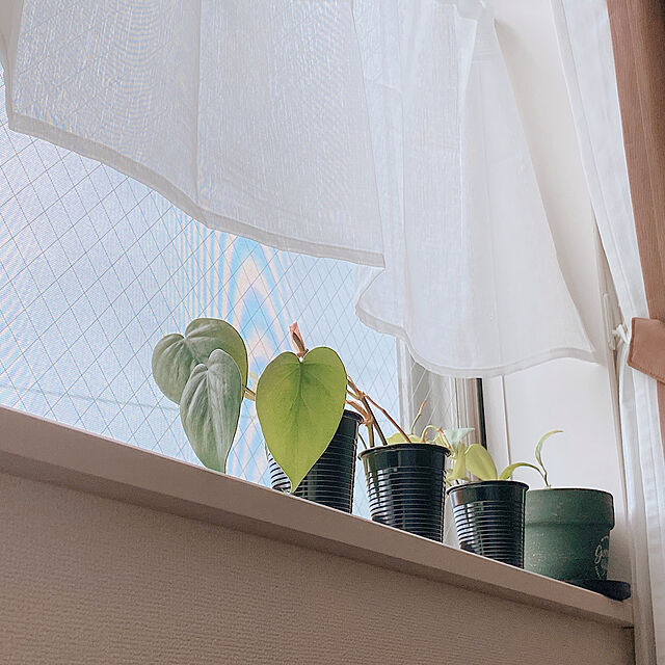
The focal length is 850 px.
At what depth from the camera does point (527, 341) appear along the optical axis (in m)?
1.29

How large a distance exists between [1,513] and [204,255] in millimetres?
552

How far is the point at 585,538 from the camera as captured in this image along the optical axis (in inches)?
49.4

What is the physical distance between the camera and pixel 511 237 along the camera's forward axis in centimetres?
137

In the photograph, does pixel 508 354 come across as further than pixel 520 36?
No

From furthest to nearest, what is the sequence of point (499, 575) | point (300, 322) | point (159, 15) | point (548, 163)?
point (548, 163), point (300, 322), point (499, 575), point (159, 15)

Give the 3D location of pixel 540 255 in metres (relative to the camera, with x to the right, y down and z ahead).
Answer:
(0.33, -0.12, 1.36)

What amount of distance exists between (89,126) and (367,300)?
44 cm

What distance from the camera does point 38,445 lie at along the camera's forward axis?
55cm

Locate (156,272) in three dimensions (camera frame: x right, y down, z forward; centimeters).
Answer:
(-20, -7, 99)

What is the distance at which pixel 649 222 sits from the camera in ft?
4.27

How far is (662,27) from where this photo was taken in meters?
1.39

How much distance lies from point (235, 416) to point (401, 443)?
384 mm

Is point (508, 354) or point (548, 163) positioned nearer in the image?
point (508, 354)

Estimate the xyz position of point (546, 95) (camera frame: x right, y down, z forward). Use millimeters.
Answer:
(398, -443, 1592)

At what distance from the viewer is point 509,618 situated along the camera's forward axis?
1.07m

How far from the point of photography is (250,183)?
86cm

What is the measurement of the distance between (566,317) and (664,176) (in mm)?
258

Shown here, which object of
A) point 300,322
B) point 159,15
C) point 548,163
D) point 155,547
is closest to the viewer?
point 155,547

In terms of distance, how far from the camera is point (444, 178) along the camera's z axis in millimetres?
1229

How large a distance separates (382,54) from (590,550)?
77 centimetres

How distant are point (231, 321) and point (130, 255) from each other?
17 cm
